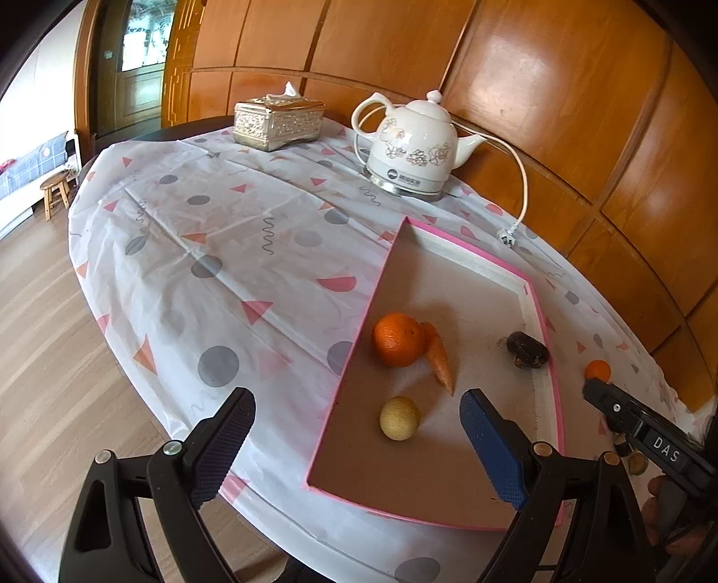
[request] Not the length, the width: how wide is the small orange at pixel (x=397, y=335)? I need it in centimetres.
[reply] Just about 4cm.
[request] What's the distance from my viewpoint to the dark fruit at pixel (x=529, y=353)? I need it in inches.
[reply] The dark fruit at pixel (x=529, y=353) sits about 9in away.
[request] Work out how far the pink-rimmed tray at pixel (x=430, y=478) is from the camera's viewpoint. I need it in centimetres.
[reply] About 15cm.
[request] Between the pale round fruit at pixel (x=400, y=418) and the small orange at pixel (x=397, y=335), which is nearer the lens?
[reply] The pale round fruit, by the look of it.
